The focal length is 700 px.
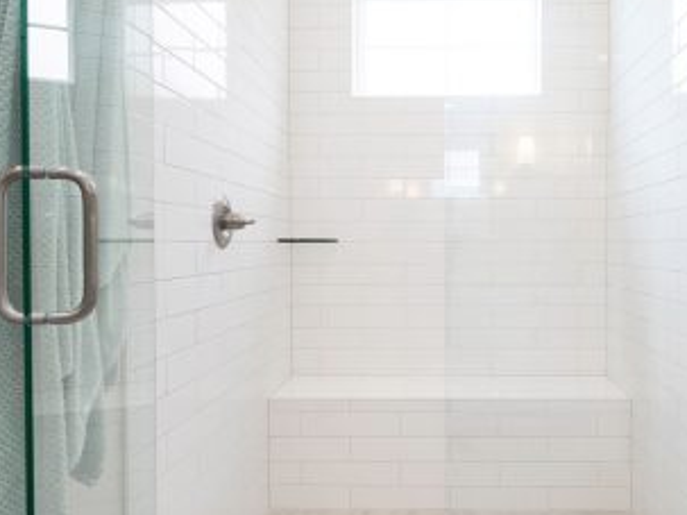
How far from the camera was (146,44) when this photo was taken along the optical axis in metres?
1.41

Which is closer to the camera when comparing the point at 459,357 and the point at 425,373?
the point at 459,357

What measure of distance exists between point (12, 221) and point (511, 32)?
4.01ft

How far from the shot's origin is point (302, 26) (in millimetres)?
3054

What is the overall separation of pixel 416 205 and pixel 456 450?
141 centimetres

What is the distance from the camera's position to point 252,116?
254 cm

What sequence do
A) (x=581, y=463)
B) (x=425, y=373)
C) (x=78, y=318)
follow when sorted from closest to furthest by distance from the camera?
(x=78, y=318)
(x=581, y=463)
(x=425, y=373)

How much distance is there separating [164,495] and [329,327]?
134 cm

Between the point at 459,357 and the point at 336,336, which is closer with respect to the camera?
the point at 459,357

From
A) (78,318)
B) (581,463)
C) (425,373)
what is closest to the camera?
(78,318)

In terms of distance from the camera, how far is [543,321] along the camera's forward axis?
169 centimetres

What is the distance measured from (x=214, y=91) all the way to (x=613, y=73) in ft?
3.72

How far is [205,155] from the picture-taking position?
2.05 m

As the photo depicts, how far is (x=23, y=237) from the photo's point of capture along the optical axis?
39.8 inches

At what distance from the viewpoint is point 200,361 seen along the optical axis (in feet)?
6.54

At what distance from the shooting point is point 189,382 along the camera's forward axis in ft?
6.25

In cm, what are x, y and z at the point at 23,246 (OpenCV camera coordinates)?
(-43, -2, 102)

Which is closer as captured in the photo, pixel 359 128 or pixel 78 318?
pixel 78 318

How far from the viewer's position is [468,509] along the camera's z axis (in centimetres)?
171

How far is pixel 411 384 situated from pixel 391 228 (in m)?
0.68

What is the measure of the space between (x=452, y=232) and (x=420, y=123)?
51.5 inches

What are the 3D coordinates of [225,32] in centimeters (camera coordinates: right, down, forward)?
(-36, -70, 225)

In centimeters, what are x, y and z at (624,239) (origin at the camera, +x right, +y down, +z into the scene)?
(71, -5, 170)
